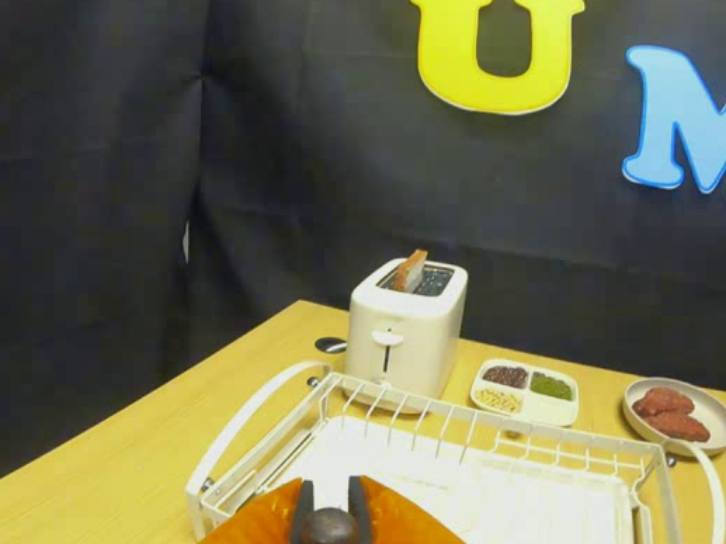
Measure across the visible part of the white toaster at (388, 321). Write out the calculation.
Actual size: about 13.5 cm
Opposite edges: (350, 315), (458, 333)
Size in the image = sqrt((458 - 350)^2 + (333 - 315)^2) = 109 px
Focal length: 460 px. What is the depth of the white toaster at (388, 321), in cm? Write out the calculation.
Depth = focal length * actual size / size in the image = 460 * 13.5 / 109 = 57.0 cm
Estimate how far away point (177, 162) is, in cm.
92.6
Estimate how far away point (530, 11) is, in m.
0.649
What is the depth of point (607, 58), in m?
0.620
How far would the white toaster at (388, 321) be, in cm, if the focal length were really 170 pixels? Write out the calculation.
Depth = focal length * actual size / size in the image = 170 * 13.5 / 109 = 21.1 cm
